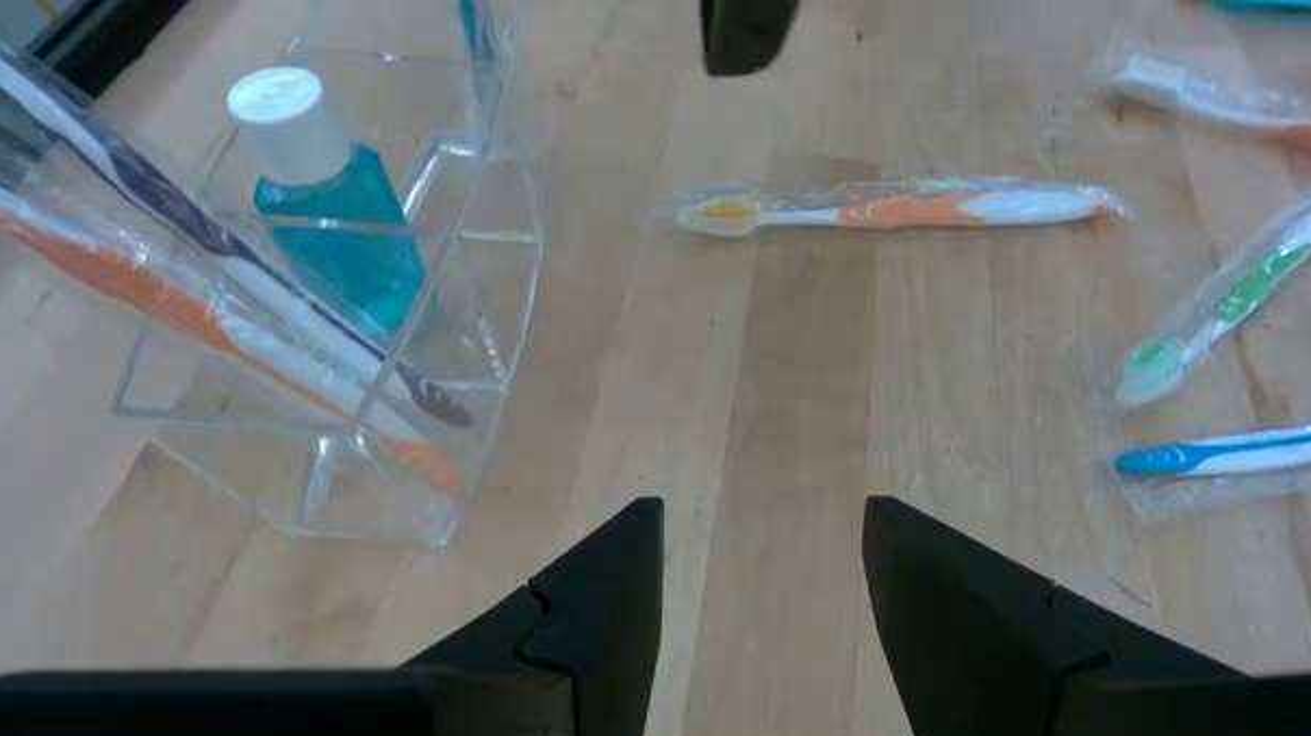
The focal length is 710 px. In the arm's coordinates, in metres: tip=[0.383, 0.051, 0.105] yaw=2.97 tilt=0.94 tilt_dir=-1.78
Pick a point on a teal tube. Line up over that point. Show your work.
Teal tube: pixel (333, 207)
Going straight down, the gripper lands at: (715, 675)
Error right in the image ≈ -0.109 m
Error up in the image ≈ 0.107 m
Image right, in the arm's axes = (cos(yaw), sin(yaw)) = (cos(2.97), sin(2.97)) = (-0.985, 0.171)
Image up, in the arm's axes = (-sin(yaw), cos(yaw)) = (-0.171, -0.985)
Move = error right · image right + error up · image up = -0.109 · (-0.985, 0.171) + 0.107 · (-0.171, -0.985) = (0.089, -0.124) m
New position = tip + move = (0.383, 0.051) + (0.089, -0.124) = (0.472, -0.073) m
Length of the move = √(0.089² + (-0.124)²) = 0.153 m
Lined up already (within 0.02 m)? 0.153 ≥ 0.02, so no
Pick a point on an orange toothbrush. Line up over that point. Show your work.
Orange toothbrush: pixel (886, 209)
Going straight down, the gripper lands at: (715, 675)
Error right in the image ≈ 0.073 m
Error up in the image ≈ 0.178 m
Image right, in the arm's axes = (cos(yaw), sin(yaw)) = (cos(2.97), sin(2.97)) = (-0.985, 0.171)
Image up, in the arm's axes = (-sin(yaw), cos(yaw)) = (-0.171, -0.985)
Move = error right · image right + error up · image up = 0.073 · (-0.985, 0.171) + 0.178 · (-0.171, -0.985) = (-0.102, -0.163) m
New position = tip + move = (0.383, 0.051) + (-0.102, -0.163) = (0.281, -0.112) m
Length of the move = √((-0.102)² + (-0.163)²) = 0.192 m
Lined up already (within 0.02 m)? 0.192 ≥ 0.02, so no
